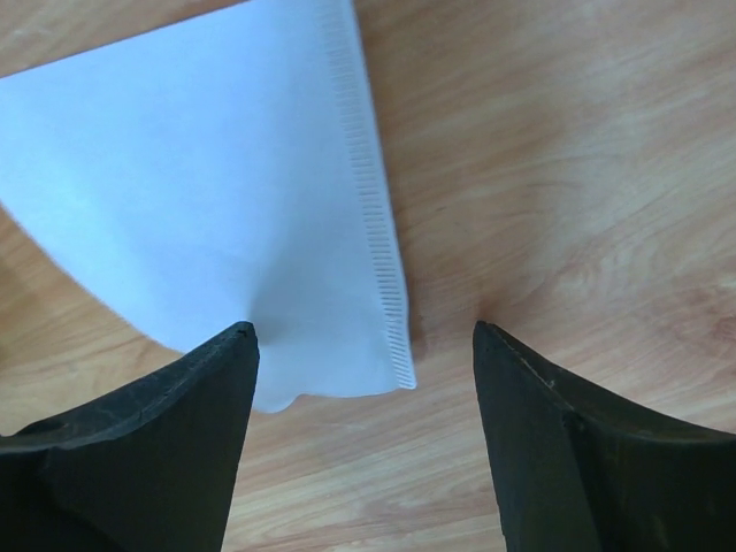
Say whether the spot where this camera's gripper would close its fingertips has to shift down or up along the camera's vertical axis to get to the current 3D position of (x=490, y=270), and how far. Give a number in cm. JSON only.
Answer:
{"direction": "up", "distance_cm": 1.9}

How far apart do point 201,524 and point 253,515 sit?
0.13m

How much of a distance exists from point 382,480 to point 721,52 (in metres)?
0.17

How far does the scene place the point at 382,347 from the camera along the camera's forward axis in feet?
0.52

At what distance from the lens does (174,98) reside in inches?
4.96

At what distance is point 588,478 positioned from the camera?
70 mm

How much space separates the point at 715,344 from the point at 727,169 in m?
0.05

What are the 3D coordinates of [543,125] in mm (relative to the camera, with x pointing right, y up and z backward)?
(42, 36, -119)

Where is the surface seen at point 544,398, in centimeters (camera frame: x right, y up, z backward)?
(3.1, -2.2, -8.7)

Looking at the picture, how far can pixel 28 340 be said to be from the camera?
0.590 ft

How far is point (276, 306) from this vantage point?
154mm

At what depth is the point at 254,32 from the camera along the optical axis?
0.380ft

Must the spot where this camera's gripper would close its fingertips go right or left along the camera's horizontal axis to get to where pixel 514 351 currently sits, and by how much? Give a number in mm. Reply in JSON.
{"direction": "right", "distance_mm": 40}

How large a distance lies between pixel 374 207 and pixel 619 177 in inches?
2.45

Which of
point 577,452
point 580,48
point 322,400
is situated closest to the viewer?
point 577,452

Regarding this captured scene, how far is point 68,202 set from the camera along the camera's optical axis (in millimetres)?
147

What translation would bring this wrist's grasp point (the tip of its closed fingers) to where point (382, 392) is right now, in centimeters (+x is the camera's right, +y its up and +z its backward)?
(1.2, -2.3, -2.0)

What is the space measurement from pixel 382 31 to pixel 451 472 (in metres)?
0.15

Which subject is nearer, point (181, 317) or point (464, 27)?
point (464, 27)

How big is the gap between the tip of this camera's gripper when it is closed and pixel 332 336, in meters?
0.01

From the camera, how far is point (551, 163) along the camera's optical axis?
0.12m

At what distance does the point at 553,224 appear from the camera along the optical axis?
13.1cm

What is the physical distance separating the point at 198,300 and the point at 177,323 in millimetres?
14

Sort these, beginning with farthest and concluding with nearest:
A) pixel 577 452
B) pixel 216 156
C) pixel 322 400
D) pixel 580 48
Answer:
pixel 322 400 > pixel 216 156 > pixel 580 48 > pixel 577 452

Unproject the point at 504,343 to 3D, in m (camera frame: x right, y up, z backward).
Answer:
(0.033, -0.016, -0.118)

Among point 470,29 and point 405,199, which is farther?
point 405,199
